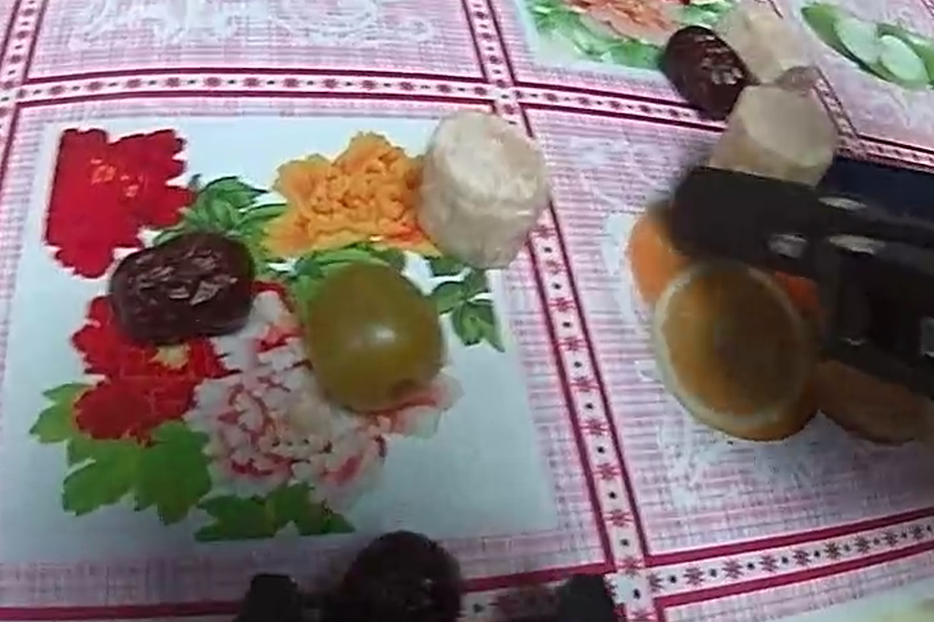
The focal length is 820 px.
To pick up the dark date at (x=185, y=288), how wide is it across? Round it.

Around 2 cm, I'd say.

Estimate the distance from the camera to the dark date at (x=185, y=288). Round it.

Somewhere near 13 cm.

